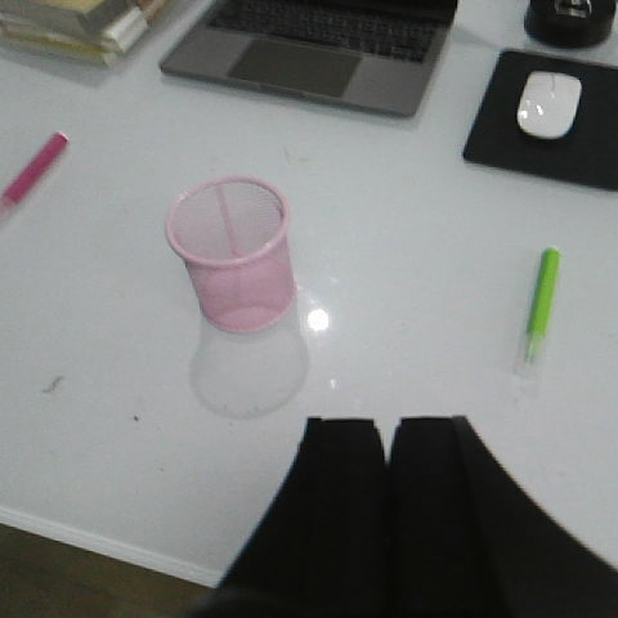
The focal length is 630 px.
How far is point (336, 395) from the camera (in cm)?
48.9
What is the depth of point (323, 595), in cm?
7.1
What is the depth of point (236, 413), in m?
0.480
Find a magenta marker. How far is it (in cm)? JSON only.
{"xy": [25, 180], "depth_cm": 60.8}
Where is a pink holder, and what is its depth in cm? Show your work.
Position in the image: (228, 224)
Endpoints: (207, 181), (275, 322)
Size in pixels = sqrt((275 - 207)**2 + (322 - 181)**2) = 157 px
Actual size ~ 12.3 cm
Distance = focal length * actual size / size in pixels = 630 * 12.3 / 157 = 49.4 cm
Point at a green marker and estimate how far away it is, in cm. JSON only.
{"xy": [545, 283], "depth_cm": 53.4}
